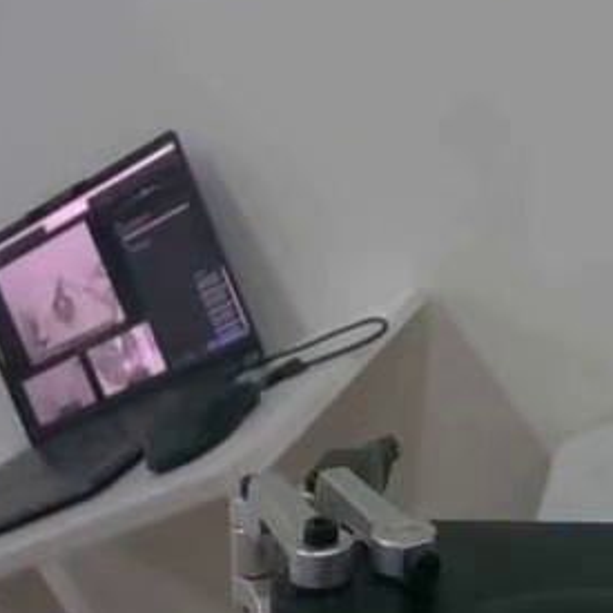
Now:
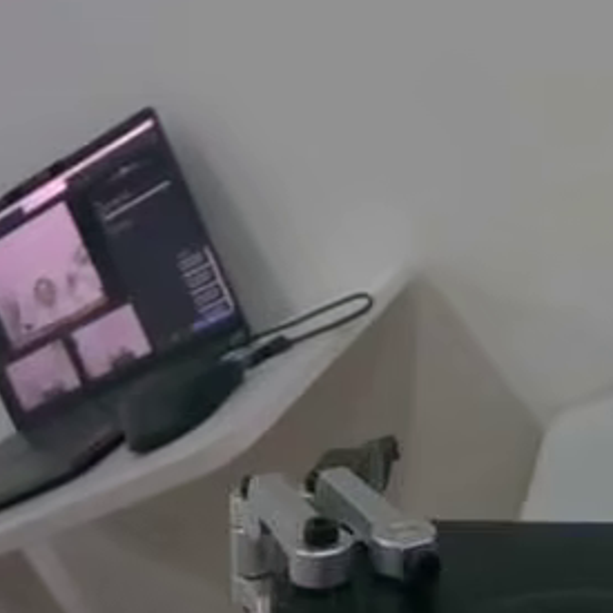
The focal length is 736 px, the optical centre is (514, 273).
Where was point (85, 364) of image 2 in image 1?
[101, 381]
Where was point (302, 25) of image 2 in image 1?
[321, 54]
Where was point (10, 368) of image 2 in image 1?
[27, 384]
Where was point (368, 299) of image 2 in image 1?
[382, 324]
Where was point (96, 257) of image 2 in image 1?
[115, 276]
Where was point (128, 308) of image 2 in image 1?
[144, 327]
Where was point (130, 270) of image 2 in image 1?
[147, 289]
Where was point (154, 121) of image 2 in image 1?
[176, 144]
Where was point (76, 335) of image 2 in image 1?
[93, 352]
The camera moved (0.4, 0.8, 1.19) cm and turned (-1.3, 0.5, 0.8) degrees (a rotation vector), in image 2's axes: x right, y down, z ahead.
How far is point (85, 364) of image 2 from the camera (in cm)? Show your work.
Match in image 1: (101, 381)
Lens distortion: small
Corrected for the turn = (101, 381) rotated by (1.3, -0.5, -0.8) degrees = (95, 370)
Disparity in x = 95 - 85 = 10 px
Pixels from centre = 95 - 514 = -419 px
Depth = (focal length * move right - pixels from centre * move ahead) / disparity = (736 * 0.4 - (-419) * 1.19) / 10 = (294.4 - (-498.61)) / 10 = 793.01 / 10 = 79.3 cm
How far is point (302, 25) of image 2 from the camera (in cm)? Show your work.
Match in image 1: (321, 54)
Lens distortion: small
Corrected for the turn = (321, 54) rotated by (1.3, -0.5, -0.8) degrees = (310, 38)
Disparity in y = 38 - 25 = 13 px
Pixels from centre = 38 - 273 = -235 px
Depth = (focal length * move down - pixels from centre * move ahead) / disparity = (736 * 0.8 - (-235) * 1.19) / 13 = (588.8 - (-279.65)) / 13 = 868.45 / 13 = 66.8 cm
